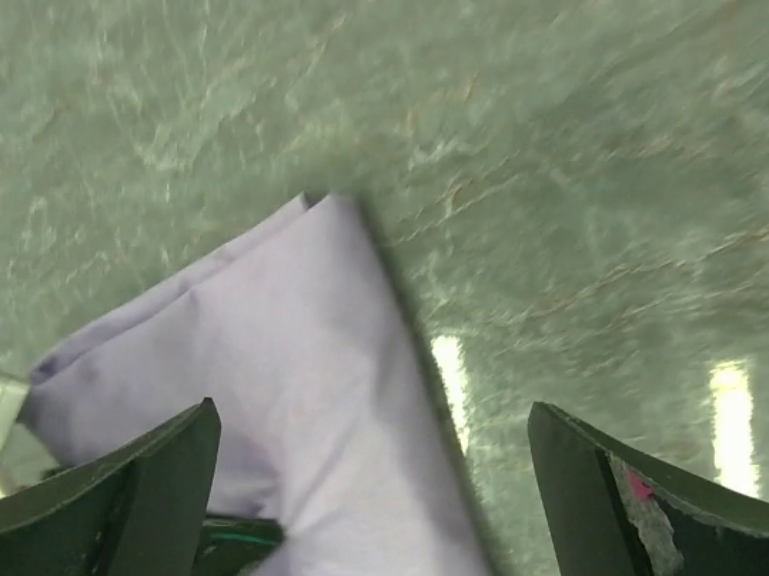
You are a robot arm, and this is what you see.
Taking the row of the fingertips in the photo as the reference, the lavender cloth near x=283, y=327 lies above it.
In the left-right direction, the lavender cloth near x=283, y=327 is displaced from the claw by 5 centimeters to the left.
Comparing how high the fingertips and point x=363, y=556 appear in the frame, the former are higher.
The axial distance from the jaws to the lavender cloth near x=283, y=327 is 13 centimeters.
